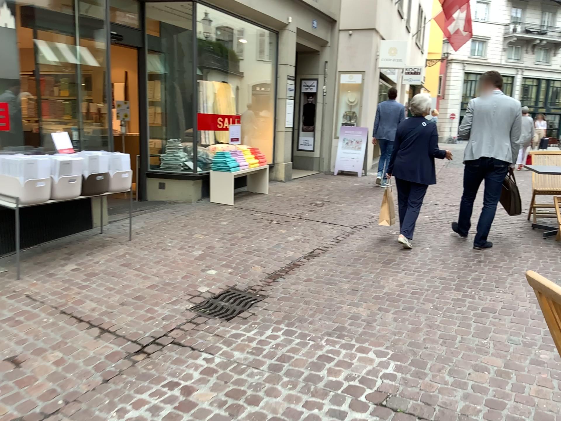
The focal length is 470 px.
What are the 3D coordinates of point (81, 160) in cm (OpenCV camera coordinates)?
(-182, -47, 436)

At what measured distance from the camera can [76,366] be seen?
2766 mm

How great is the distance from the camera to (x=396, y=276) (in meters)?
4.10

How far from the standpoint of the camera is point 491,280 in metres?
3.92

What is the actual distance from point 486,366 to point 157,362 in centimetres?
189

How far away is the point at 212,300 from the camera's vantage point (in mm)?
3699

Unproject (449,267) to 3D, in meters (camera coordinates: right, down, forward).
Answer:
(1.59, 0.52, 4.28)

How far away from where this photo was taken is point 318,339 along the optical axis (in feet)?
9.79

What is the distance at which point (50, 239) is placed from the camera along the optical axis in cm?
483

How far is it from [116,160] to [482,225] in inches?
150

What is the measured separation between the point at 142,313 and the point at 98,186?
1702 mm

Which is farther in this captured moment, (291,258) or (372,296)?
(291,258)

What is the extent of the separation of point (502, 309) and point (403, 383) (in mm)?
1298

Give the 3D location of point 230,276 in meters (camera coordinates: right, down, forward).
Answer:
(-0.41, 0.59, 4.19)

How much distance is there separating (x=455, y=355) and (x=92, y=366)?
214 centimetres

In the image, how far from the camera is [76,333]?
315 cm

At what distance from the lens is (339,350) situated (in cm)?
283

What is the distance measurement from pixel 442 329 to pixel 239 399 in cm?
146

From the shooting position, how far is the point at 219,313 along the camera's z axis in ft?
11.4
